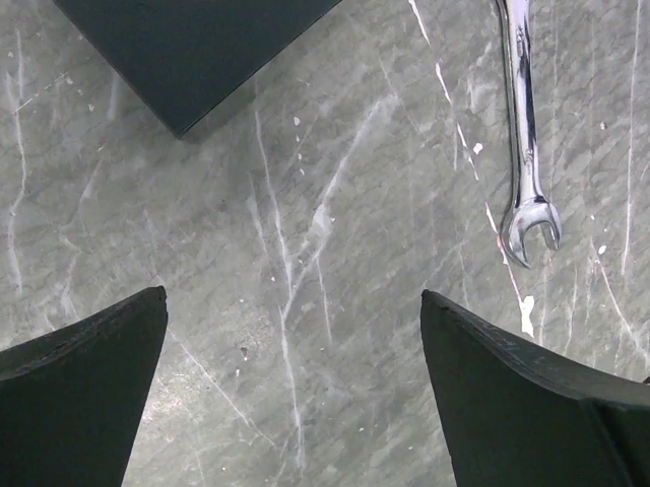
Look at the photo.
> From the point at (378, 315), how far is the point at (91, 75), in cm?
Close to 21.9 cm.
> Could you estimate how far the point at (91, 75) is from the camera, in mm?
223 mm from the camera.
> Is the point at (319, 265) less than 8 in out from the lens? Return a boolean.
False
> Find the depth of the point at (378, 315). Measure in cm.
About 29.5 cm from the camera.
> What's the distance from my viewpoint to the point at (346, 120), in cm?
Its depth is about 27.0 cm.
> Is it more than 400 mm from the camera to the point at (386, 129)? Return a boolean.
False
